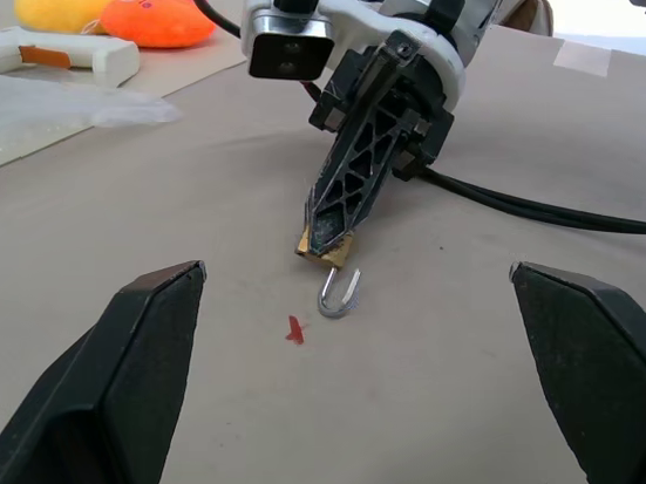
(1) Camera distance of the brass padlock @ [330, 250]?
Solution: approx. 21.7 centimetres
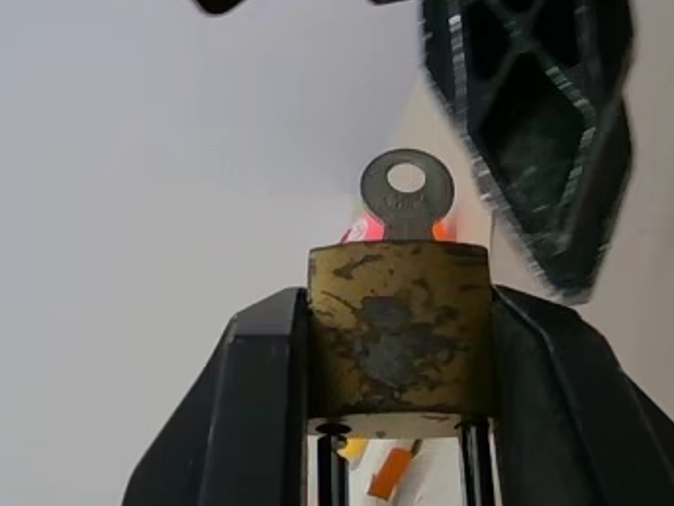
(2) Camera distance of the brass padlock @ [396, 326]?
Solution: approx. 9.2 centimetres
